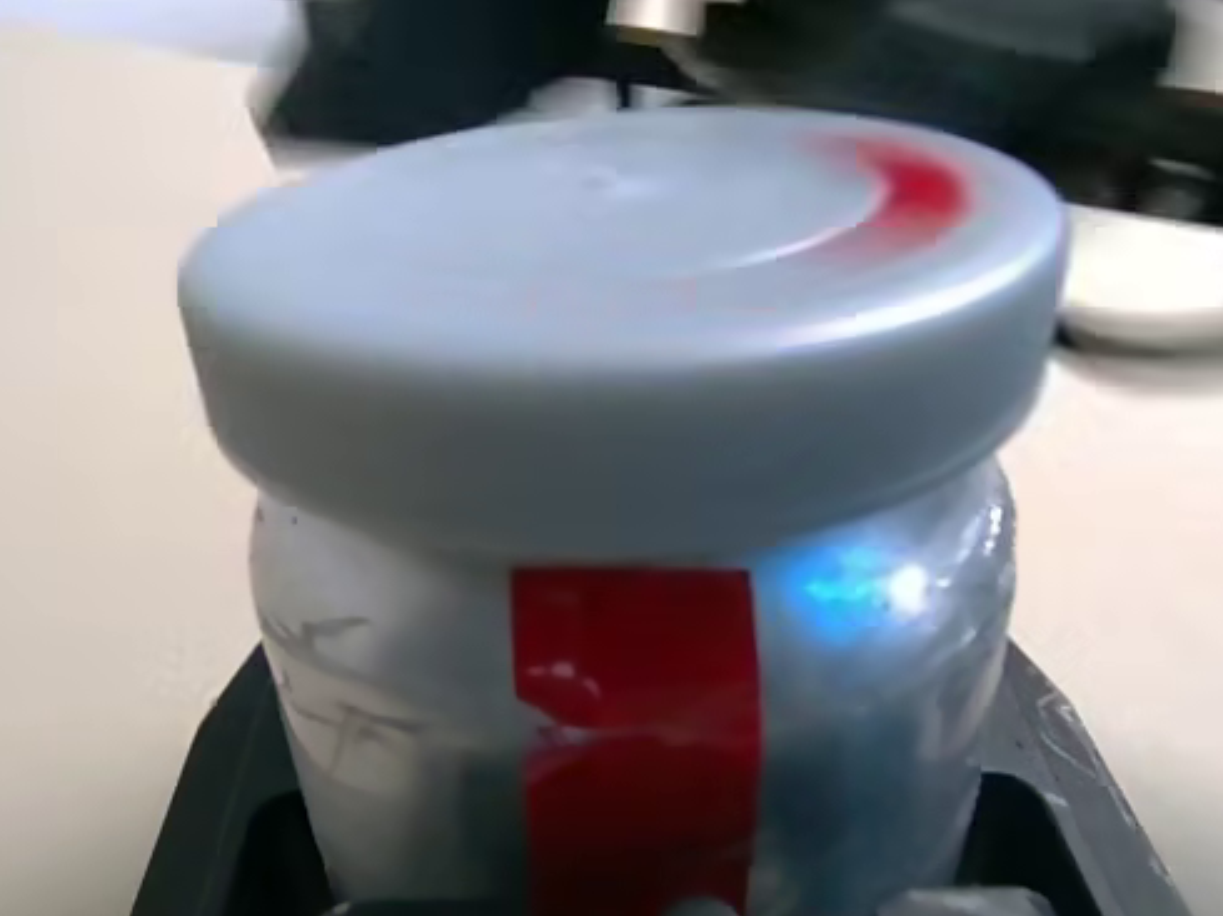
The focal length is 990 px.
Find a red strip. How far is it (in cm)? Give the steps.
Position in the image: (637, 720)
Edges: (527, 756), (760, 756)
Size in the image = 760 - 527 = 233 px
Real size: about 1.5 cm
Depth = focal length * real size / size in the image = 990 * 1.5 / 233 = 6.4 cm
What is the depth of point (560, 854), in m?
0.065
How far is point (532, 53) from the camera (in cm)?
17.4
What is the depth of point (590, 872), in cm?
6.6
